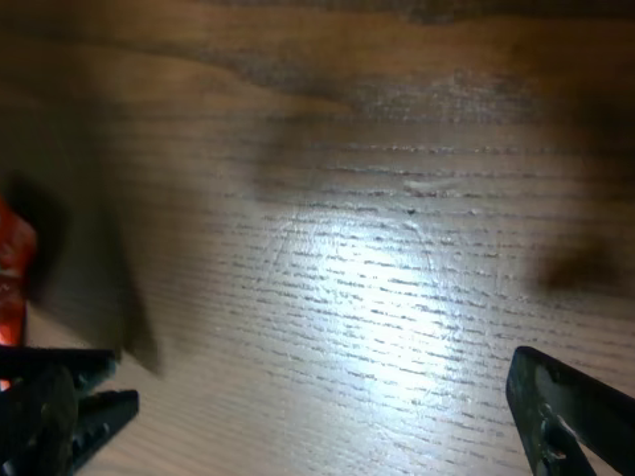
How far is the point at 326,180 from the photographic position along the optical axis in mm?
119

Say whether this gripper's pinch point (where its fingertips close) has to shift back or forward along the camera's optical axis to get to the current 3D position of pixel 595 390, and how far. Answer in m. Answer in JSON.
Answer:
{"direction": "back", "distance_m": 0.019}

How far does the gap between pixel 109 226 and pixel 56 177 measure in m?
0.03

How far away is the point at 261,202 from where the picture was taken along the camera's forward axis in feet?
0.42

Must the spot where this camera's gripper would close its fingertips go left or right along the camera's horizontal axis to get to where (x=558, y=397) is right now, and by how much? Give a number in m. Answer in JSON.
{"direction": "right", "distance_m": 0.052}

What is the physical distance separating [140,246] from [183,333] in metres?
0.04

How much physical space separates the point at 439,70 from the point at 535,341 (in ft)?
0.24

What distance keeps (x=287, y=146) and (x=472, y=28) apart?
5.2 centimetres

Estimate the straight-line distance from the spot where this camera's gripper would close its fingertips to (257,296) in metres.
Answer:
0.05

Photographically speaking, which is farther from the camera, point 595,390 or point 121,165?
point 121,165

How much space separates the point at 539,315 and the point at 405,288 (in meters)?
0.03

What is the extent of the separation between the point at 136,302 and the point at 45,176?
2.34 inches

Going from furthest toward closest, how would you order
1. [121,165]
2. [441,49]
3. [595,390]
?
1. [121,165]
2. [441,49]
3. [595,390]

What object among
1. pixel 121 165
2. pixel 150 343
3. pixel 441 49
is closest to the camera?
pixel 441 49

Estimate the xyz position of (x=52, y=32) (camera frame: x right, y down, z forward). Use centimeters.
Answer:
(-8.5, -6.6, 12.9)

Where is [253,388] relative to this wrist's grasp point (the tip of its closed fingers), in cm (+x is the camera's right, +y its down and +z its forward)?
(-1.6, 2.2, 6.7)

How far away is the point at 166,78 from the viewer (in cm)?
12.2

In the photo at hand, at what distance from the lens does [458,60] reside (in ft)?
0.32

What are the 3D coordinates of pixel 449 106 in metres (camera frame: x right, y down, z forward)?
(0.030, -0.030, 0.102)

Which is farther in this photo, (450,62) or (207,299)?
(207,299)

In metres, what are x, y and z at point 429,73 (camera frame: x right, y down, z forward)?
(0.025, -0.038, 0.100)

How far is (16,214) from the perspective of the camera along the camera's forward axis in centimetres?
16.7

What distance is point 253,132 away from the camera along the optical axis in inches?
4.73

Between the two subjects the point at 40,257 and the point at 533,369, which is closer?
the point at 533,369

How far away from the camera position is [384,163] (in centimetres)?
11.2

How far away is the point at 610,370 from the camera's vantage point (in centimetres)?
11.4

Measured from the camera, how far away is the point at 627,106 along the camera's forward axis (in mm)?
91
